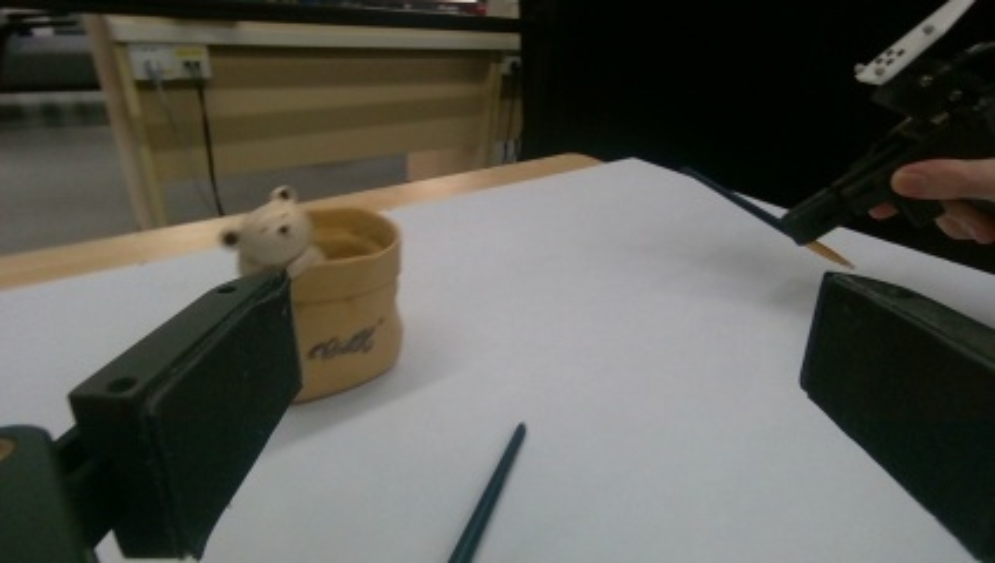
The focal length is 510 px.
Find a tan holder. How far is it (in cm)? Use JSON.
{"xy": [343, 292], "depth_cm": 23.4}
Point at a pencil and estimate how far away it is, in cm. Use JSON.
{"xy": [475, 528], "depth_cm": 19.9}
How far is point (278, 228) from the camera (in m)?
0.206
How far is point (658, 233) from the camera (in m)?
0.492
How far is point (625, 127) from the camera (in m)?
1.438
